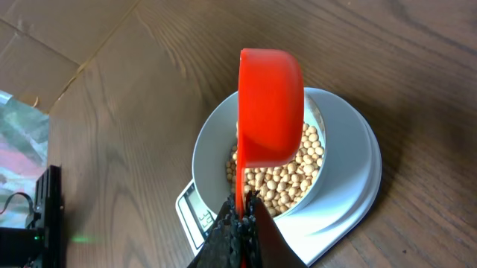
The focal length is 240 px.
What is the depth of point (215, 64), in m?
0.408
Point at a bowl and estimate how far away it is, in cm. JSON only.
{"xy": [216, 141], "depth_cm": 23.8}
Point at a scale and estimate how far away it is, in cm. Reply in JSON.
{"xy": [314, 228], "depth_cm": 18.6}
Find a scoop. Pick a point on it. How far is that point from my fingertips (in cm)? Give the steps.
Where the fingertips would meet: pixel (235, 221), depth: about 9.5 cm
Scoop: pixel (270, 80), depth: about 10.0 cm
Ahead = object depth - fingertip depth = 10.0 - 9.5 = 0.5 cm
Right of the fingertips: about 1.5 cm
Down from the fingertips: about -5.6 cm
Straight-line distance = sqrt(ahead^2 + right^2 + down^2) = sqrt(0.5^2 + 1.5^2 + (-5.6)^2) = 5.8 cm
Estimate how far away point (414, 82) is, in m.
0.225
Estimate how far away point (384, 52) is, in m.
0.252
